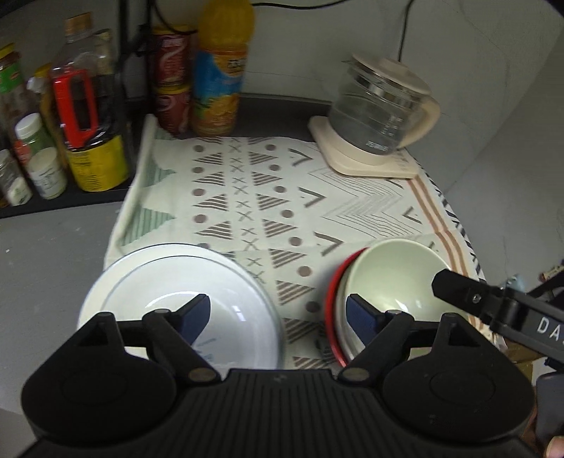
**which is deeper the spot at pixel [430, 65] or the spot at pixel [245, 354]**
spot at pixel [430, 65]

**So is the spot at pixel [309, 431] further from the camera than 27 mm, would you say?**
yes

**As seen in the photo, which lies farther from the camera: the spot at pixel [310, 66] or the spot at pixel [256, 341]?**
spot at pixel [310, 66]

**Distance from the spot at pixel [271, 413] to the spot at pixel [295, 356], in mm? Digits only.**
238

**how far the spot at pixel [256, 341] from the spot at pixel [430, 65]
I need it in mm. Digits only.**
656

**Figure out the depth difference between the spot at pixel [295, 356] and the closer spot at pixel [271, 413]
I need it in mm. Digits only.**
218

**Between the spot at pixel [309, 431] and the spot at pixel [245, 354], what's the distance, in mm? Digits only.**
223

